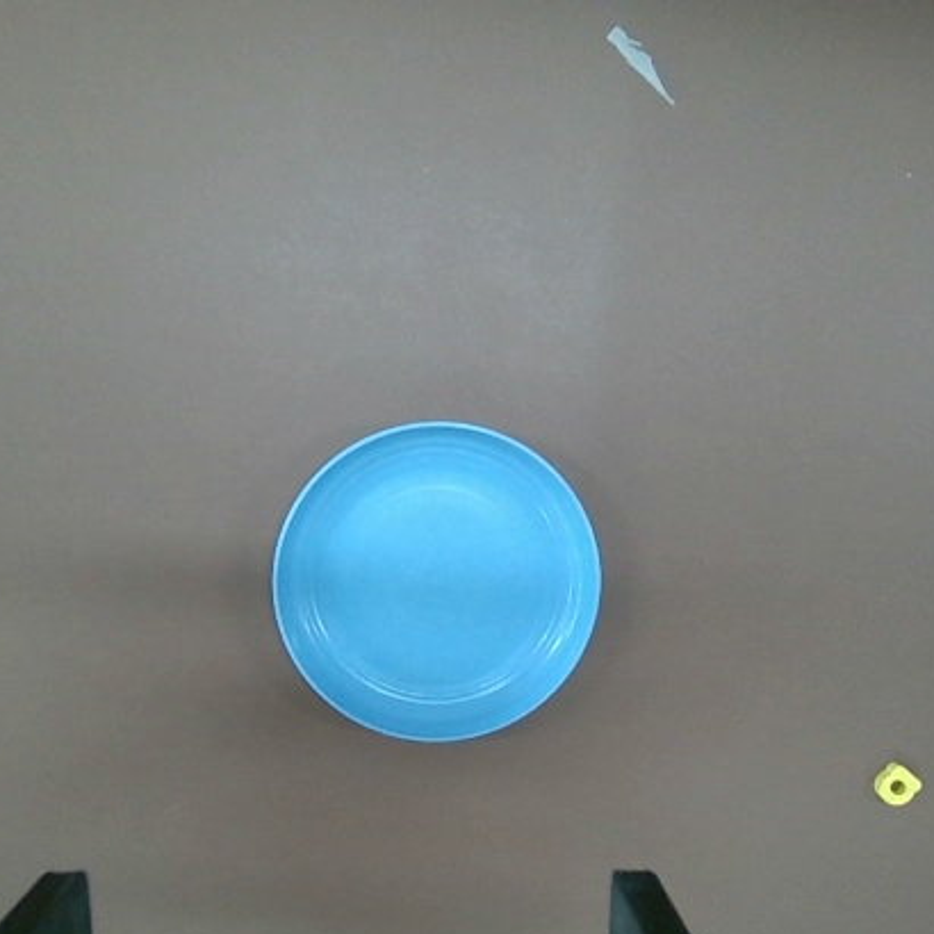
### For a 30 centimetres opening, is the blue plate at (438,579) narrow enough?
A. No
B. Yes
B. Yes

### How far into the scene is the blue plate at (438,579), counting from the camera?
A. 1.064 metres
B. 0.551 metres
B. 0.551 metres

